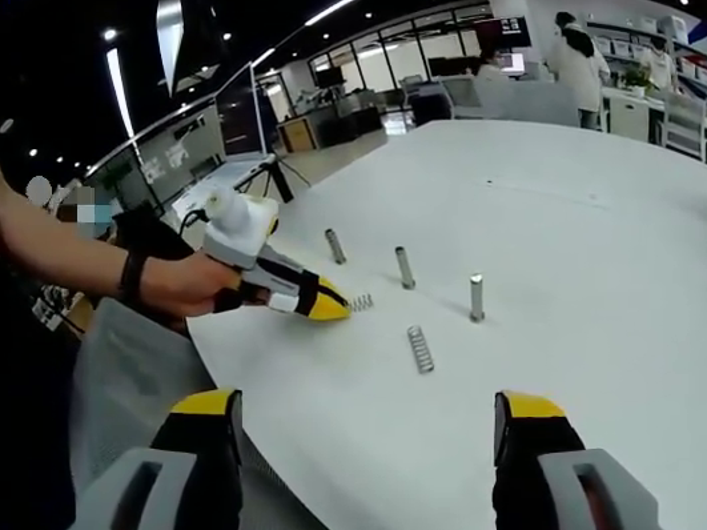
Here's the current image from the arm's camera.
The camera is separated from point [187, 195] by 0.727 m.
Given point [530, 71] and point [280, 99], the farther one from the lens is point [280, 99].
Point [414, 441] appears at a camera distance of 0.201 m.
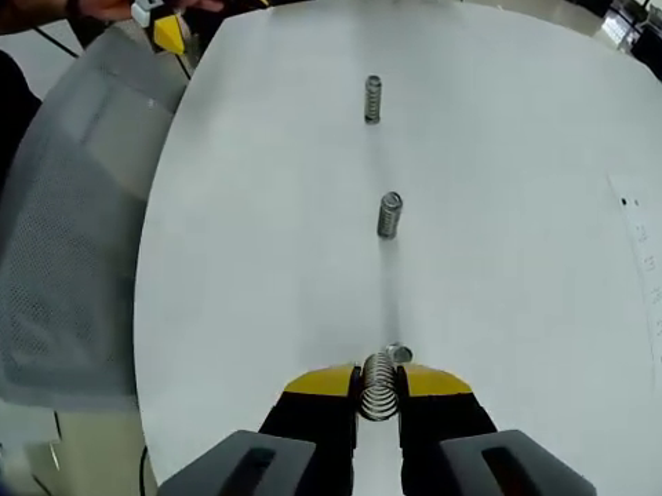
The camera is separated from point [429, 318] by 0.219 m.
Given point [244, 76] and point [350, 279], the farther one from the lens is point [244, 76].
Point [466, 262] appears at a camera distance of 0.231 m.
